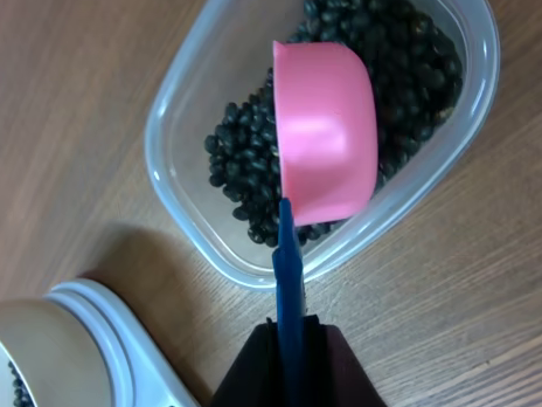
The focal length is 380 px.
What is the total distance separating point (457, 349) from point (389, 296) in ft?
0.16

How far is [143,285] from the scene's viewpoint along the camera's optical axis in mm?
342

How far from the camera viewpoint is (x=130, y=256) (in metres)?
0.34

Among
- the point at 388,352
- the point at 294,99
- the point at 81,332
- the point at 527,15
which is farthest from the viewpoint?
the point at 81,332

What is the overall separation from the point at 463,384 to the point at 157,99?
0.755 ft

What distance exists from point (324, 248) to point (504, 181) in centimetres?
10.1

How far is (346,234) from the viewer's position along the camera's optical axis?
0.510ft

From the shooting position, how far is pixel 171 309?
330 millimetres

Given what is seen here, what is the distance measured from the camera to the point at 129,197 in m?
0.33

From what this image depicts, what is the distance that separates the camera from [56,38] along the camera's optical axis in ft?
1.11

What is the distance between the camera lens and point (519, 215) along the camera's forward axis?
7.13 inches

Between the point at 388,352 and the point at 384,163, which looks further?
the point at 388,352

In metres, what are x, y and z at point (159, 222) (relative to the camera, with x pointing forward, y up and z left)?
(0.316, -0.016, 0.090)

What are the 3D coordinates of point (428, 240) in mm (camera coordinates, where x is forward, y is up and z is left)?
(207, -21, -89)

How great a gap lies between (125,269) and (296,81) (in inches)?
11.12

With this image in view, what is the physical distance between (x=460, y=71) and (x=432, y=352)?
159mm

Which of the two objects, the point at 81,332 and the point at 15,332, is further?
the point at 81,332

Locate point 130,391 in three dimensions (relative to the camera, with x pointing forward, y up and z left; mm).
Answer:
(328, -159, 118)

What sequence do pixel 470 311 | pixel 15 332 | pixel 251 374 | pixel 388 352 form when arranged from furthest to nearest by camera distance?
1. pixel 15 332
2. pixel 388 352
3. pixel 470 311
4. pixel 251 374

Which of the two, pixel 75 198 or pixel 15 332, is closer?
pixel 15 332

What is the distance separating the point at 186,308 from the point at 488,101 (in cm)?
27.2

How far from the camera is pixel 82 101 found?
33.7 centimetres

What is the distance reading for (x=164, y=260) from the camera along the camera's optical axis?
1.057 ft
